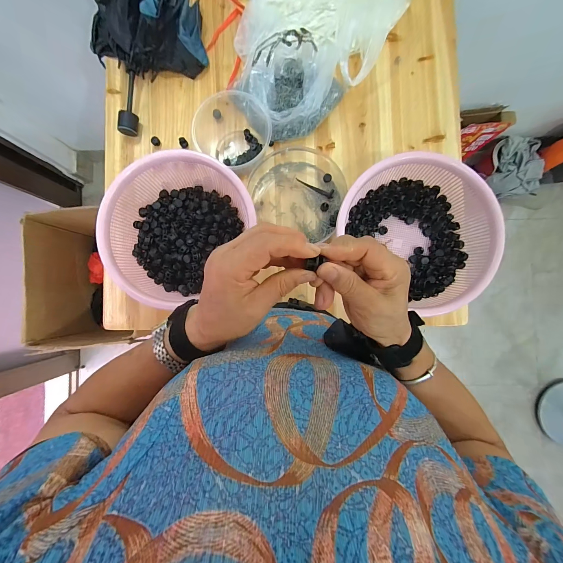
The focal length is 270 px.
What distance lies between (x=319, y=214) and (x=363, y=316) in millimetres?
376

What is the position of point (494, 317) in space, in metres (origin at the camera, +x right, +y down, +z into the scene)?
(1.084, 0.184, 1.370)

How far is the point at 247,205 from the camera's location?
48.1 centimetres

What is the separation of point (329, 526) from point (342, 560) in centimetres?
1.3

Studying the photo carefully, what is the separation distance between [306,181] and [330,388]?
468 millimetres

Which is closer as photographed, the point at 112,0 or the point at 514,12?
the point at 112,0

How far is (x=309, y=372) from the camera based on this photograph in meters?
0.231

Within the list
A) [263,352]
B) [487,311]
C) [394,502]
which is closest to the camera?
[394,502]

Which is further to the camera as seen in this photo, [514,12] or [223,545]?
[514,12]

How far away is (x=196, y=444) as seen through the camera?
167 mm

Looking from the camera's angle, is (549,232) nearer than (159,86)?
No

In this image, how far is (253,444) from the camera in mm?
168

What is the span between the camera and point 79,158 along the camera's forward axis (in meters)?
1.328

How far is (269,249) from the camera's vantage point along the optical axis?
206mm

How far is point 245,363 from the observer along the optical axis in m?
0.221

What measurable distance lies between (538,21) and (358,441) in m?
2.206

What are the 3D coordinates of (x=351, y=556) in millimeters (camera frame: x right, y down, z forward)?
(34, 132, 129)

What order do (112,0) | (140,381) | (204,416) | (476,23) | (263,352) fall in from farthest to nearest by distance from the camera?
(476,23), (112,0), (140,381), (263,352), (204,416)

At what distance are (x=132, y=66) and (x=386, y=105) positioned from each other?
1.801 feet

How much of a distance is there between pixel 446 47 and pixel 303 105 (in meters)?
0.363

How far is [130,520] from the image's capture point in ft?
0.451

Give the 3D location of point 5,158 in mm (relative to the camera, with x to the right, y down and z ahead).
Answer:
(-1236, -551, 1203)

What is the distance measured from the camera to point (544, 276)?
1427 mm
